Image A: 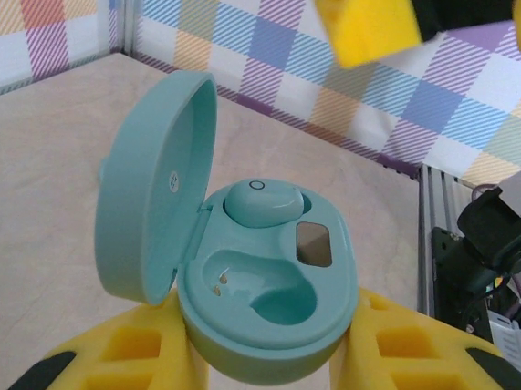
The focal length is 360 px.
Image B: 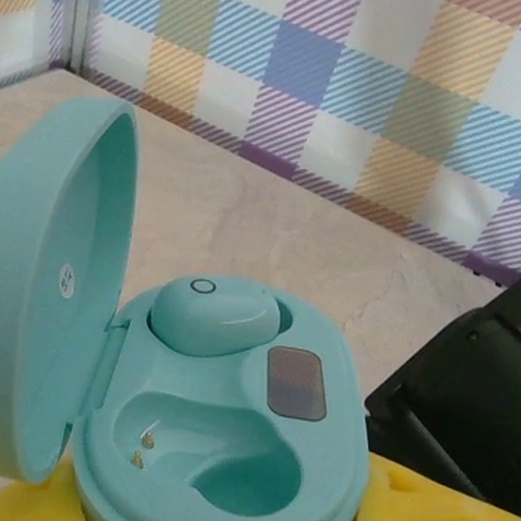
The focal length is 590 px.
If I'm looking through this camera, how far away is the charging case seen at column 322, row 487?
The z-distance from the camera to the charging case seen at column 322, row 487 is 2.7 inches.
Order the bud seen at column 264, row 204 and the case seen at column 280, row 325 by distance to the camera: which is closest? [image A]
The bud seen at column 264, row 204 and the case seen at column 280, row 325 differ in depth, and the closer of them is the case.
